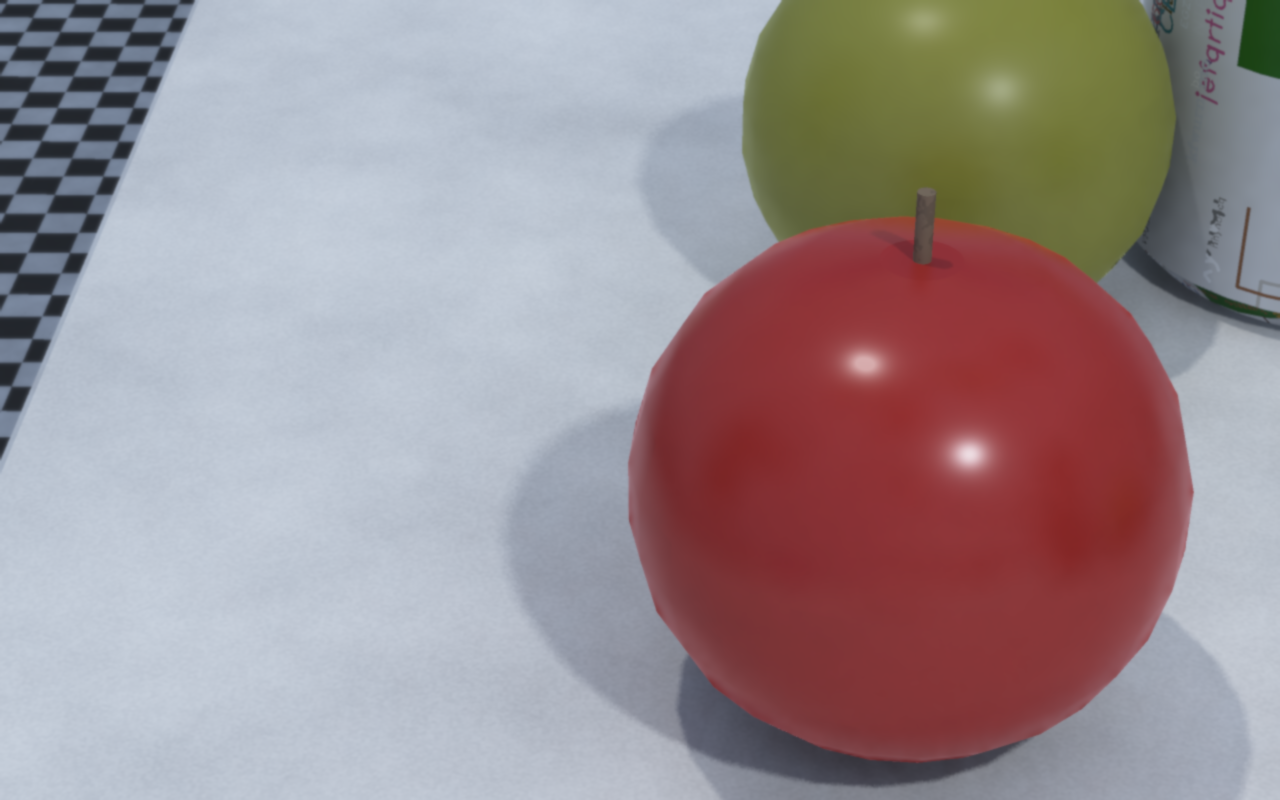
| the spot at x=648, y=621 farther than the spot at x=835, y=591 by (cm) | 6.8 |
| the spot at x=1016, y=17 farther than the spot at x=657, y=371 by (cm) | 7.1 |
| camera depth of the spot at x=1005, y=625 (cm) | 30.9 |
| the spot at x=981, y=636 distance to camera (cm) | 30.9 |
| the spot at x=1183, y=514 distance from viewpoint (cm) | 32.7 |
